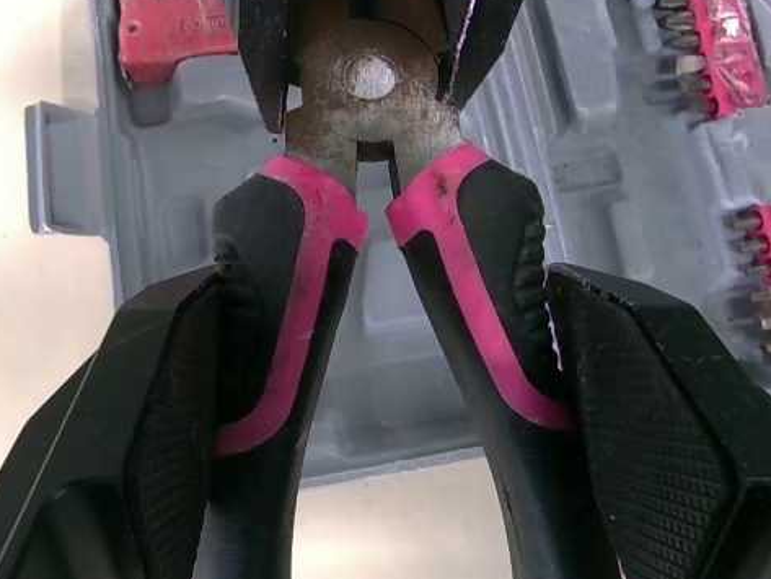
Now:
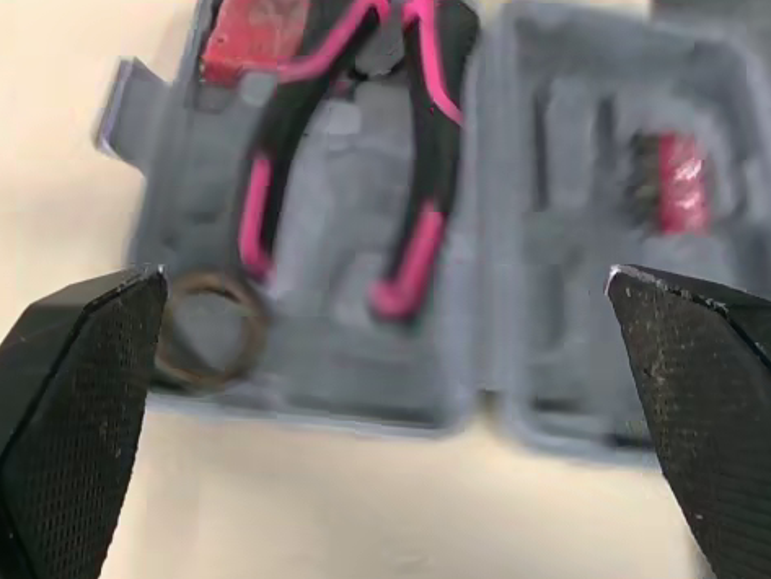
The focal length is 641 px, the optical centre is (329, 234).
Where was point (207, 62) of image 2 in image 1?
[128, 63]
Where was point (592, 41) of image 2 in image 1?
out of view
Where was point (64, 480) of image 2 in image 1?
on the gripper
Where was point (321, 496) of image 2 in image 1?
[409, 528]
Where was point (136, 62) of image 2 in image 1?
[44, 107]
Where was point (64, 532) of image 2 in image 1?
on the gripper
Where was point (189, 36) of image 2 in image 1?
[95, 36]
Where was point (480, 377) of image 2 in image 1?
hidden
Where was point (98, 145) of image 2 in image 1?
[38, 230]
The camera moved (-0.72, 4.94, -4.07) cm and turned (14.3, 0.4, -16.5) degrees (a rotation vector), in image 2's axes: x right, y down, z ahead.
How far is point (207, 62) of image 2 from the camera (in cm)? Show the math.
Same point in image 1: (128, 63)
Lens distortion: small
With the camera's turn undone = (128, 63) rotated by (-14.3, -0.4, 16.5) degrees = (164, 177)
Parallax in y = 177 − 62 = 115 px
Pixels from centre = 177 − 234 = -57 px
Depth = (focal length × move down − pixels from centre × move ahead) / parallax = (641 × 4.94 − (-57) × (-4.07)) / 115 = (3166.54 − 231.99) / 115 = 2934.55 / 115 = 25.5 cm
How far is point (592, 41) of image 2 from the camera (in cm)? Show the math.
Same point in image 1: out of view, so can't triangulate
Depth ≈ 28.9 cm
